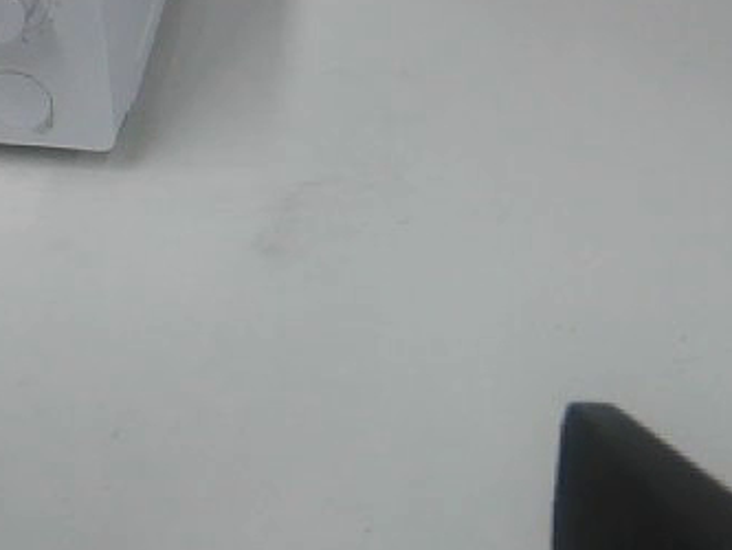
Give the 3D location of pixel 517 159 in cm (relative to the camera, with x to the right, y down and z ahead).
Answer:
(7.9, -6.1, 58.1)

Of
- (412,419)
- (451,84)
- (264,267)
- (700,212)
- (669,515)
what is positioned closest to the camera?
(669,515)

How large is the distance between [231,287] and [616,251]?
0.184m

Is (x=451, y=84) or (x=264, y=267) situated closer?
(x=264, y=267)

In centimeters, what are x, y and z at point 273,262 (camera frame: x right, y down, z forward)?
(-4.3, -0.6, 51.4)

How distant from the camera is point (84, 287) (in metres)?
0.493

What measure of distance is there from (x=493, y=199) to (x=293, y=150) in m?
0.105

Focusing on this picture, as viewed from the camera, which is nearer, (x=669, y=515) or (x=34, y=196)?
(x=669, y=515)

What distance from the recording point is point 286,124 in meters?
0.585

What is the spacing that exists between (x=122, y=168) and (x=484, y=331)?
0.201 meters

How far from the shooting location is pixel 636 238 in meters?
0.547

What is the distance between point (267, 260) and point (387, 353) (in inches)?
2.98

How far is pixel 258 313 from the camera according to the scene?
1.611 feet

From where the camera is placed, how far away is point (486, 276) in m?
0.521

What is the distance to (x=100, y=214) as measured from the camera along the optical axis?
526 millimetres

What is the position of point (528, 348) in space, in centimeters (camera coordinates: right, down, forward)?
(7.0, 3.1, 49.2)

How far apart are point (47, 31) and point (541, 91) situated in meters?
0.281

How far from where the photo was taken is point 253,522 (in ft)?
1.379

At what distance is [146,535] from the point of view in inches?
16.25

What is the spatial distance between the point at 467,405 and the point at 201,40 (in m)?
0.288

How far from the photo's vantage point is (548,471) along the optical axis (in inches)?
17.71

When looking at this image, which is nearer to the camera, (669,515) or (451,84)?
(669,515)

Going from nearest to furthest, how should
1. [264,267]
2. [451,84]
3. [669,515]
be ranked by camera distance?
[669,515] → [264,267] → [451,84]
